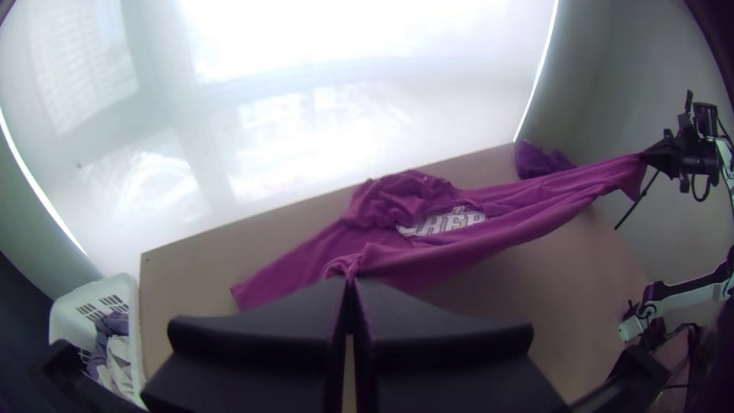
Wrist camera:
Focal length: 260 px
the spot at (x=303, y=236)/the spot at (x=534, y=169) farther from lens ... The spot at (x=534, y=169)
distant one of the spot at (x=416, y=304), the spot at (x=436, y=193) ... The spot at (x=436, y=193)
depth reading for the spot at (x=129, y=268) ... 70.0 cm
depth diff the spot at (x=291, y=65) - the spot at (x=270, y=395) ... 49.1 cm
